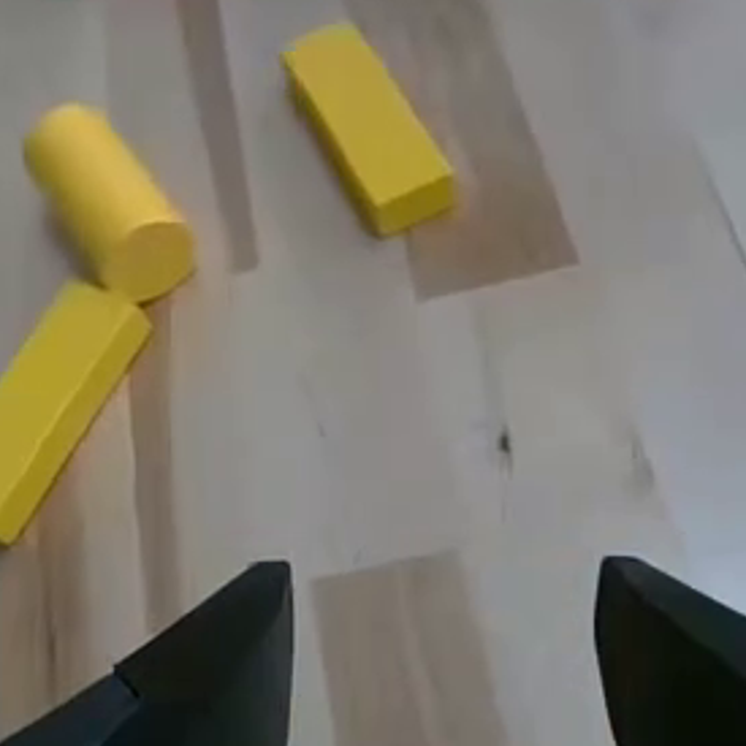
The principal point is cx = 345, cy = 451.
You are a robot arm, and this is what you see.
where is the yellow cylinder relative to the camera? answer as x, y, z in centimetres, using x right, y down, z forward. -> [-6.5, -6.3, 24.4]
